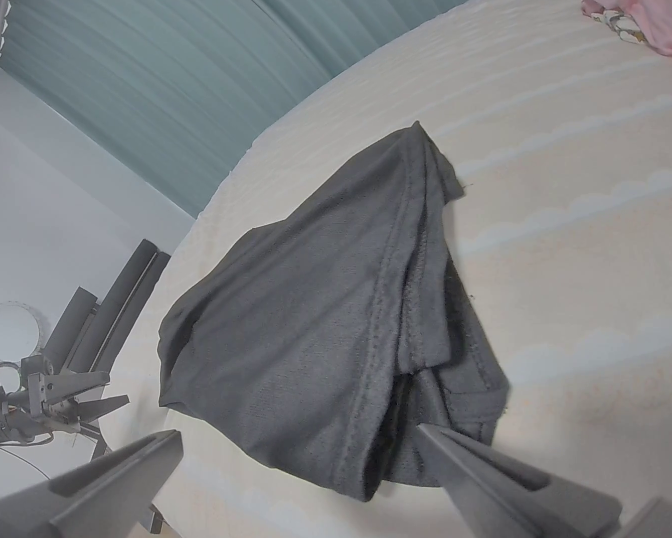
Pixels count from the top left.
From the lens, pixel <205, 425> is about 17.1 centimetres away.
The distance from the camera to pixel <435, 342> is 10.3 centimetres.
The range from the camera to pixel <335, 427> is 10.2 centimetres.
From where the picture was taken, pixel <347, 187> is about 19.0 centimetres away.
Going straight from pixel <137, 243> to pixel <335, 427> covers 237.6 centimetres.
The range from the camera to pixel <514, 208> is 13.9 centimetres.
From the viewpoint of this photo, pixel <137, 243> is 179.2 centimetres away.
